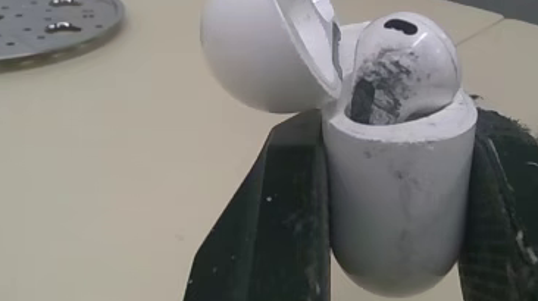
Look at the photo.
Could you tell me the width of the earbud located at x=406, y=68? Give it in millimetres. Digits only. 14
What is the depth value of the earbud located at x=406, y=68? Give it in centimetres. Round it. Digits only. 7
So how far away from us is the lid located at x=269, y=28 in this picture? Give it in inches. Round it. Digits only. 3
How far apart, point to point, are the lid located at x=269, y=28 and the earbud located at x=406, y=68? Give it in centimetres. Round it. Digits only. 2
